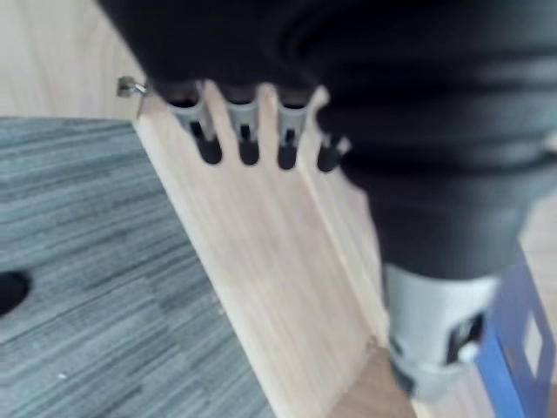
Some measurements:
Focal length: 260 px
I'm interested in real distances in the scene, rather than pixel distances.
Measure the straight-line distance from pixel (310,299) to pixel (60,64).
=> ~66.6 cm.
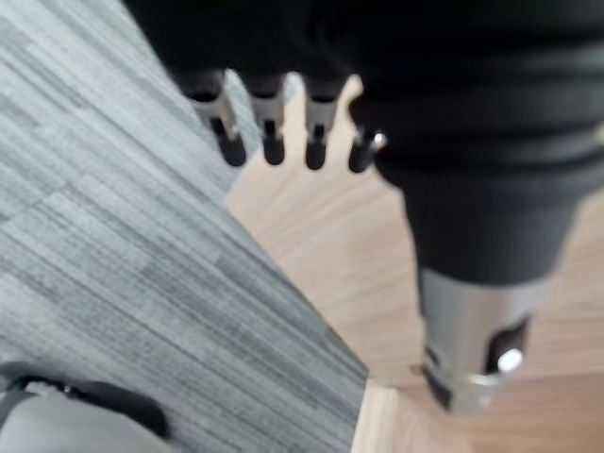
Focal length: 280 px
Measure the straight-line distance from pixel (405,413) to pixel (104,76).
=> ~79.3 cm.
